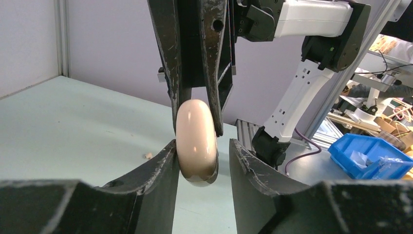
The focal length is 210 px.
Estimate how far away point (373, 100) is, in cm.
128.0
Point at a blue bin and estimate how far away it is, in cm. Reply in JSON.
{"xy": [370, 156], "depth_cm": 84.9}
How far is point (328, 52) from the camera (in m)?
0.421
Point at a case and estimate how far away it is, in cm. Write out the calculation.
Location: (196, 141)
Edges: (192, 99), (200, 184)
Size in the image = √((200 − 192)² + (184 − 99)²) = 85 px
Actual size ≈ 5.1 cm
Depth = focal length × actual size / size in the image = 210 × 5.1 / 85 = 12.6 cm
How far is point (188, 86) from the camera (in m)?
0.166
